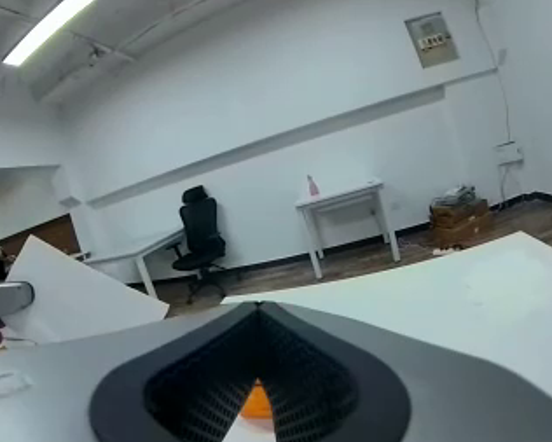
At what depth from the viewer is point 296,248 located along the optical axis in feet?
9.006

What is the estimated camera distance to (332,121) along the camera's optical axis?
7.616 ft

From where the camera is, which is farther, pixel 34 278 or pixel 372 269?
pixel 372 269

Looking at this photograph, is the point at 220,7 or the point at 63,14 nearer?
the point at 63,14

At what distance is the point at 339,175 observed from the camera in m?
2.449

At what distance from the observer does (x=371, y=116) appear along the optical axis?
7.318 ft

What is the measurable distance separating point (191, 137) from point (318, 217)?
1576 mm

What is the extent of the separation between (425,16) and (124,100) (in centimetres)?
337.7

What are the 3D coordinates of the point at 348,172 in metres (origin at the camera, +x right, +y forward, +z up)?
(0.695, 2.423, 0.457)

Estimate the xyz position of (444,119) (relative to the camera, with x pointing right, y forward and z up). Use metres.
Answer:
(1.582, 2.080, 0.893)

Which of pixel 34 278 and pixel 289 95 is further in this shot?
pixel 289 95

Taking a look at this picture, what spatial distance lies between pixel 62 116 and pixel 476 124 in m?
5.042

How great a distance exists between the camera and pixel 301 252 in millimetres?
2742

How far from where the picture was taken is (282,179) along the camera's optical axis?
2579mm

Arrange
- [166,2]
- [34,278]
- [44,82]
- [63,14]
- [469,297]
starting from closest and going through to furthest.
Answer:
1. [34,278]
2. [469,297]
3. [63,14]
4. [166,2]
5. [44,82]

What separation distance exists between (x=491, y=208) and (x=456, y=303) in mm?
2484

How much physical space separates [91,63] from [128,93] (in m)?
0.547

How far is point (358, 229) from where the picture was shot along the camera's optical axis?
255.9 centimetres

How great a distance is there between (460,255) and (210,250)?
2.302 m

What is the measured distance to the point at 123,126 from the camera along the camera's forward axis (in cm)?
272.7

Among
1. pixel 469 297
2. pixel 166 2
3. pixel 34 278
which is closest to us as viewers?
pixel 34 278

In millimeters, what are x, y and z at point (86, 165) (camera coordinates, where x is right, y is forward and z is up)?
(-2556, 2999, 681)

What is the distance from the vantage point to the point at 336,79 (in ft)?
7.069
